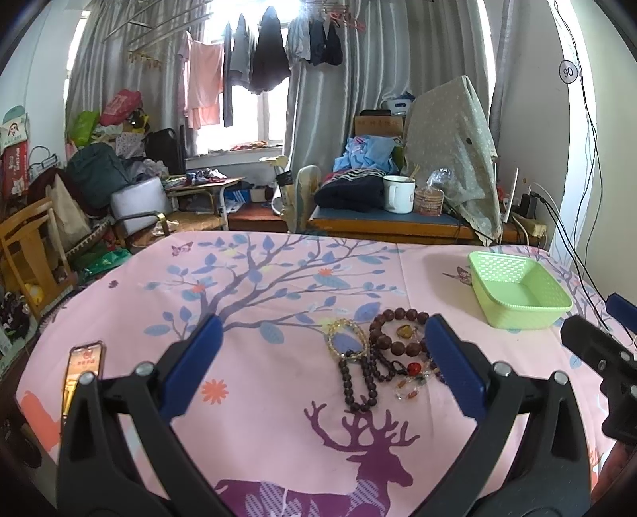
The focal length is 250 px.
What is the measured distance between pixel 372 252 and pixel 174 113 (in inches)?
87.98

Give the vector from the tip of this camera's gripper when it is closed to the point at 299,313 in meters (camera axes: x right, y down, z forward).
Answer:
(-0.032, 0.050, 0.197)

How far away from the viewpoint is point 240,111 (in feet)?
5.733

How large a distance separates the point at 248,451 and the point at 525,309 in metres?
0.350

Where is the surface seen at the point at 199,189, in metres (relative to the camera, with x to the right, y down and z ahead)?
(-0.874, -0.436, 1.548)

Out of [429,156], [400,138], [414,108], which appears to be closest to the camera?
[429,156]

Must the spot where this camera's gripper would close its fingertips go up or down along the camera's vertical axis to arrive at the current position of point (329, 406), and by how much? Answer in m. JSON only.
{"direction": "down", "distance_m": 0.114}

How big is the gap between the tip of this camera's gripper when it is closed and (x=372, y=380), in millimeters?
145

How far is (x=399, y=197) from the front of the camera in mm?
579

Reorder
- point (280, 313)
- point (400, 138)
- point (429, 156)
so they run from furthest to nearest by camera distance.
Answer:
point (400, 138) > point (429, 156) > point (280, 313)

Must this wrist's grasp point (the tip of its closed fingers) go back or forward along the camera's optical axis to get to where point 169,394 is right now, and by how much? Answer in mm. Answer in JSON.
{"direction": "back", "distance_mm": 74}

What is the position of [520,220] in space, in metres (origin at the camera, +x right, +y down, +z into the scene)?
(0.563, -0.089, 0.528)

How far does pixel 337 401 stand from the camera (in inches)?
8.12

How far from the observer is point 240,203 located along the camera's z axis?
1.959 m

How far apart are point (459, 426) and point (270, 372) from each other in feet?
0.674

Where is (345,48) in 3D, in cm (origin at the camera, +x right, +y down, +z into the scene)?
(15.2, -135.5, 122.1)

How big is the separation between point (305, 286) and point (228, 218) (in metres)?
1.483

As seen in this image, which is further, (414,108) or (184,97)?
(184,97)

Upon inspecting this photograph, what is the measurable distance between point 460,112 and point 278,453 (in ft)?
2.383

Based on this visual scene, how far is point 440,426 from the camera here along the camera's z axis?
0.167 metres

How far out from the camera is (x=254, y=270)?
17.09 inches

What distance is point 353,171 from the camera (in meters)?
0.693

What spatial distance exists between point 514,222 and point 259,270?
66.9 cm

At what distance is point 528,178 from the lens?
55.3 centimetres

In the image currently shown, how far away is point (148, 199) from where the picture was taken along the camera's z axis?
134.8 centimetres

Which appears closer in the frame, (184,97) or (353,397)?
(353,397)

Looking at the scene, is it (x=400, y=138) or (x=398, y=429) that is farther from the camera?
(x=400, y=138)
